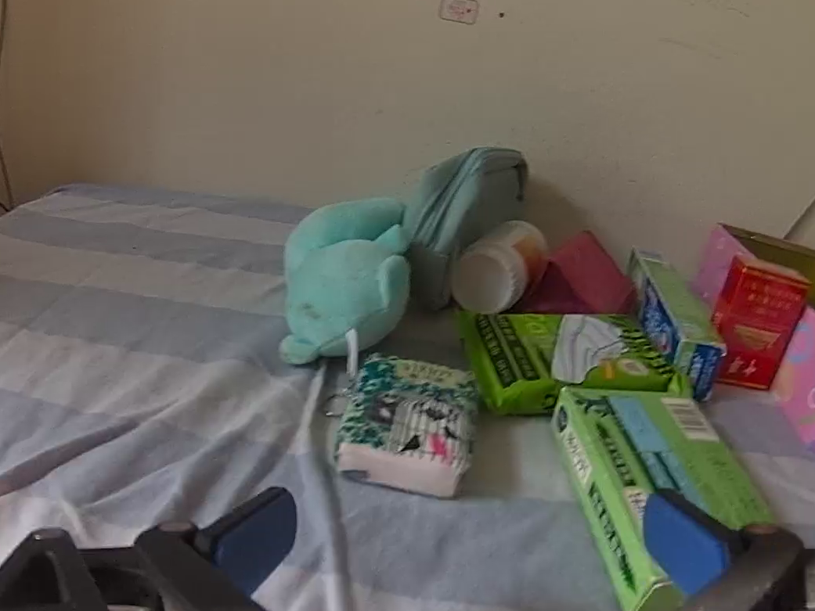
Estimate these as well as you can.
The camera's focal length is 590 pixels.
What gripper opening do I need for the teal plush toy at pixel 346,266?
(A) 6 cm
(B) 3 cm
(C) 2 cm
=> (A) 6 cm
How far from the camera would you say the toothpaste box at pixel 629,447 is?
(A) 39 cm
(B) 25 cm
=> (B) 25 cm
